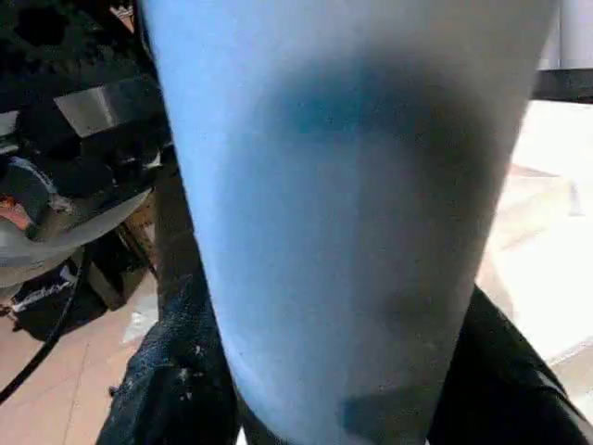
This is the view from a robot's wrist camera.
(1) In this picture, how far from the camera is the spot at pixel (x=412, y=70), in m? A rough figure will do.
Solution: 0.04 metres from the camera.
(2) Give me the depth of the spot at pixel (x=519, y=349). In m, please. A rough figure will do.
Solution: It's 0.07 metres away.
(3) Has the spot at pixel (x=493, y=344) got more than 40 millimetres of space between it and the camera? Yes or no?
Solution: yes
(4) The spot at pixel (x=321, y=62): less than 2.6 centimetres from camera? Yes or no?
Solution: no
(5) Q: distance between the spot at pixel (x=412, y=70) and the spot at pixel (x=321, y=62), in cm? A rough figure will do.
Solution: roughly 1 centimetre
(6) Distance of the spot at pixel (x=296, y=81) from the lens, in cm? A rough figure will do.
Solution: Close to 4 centimetres.
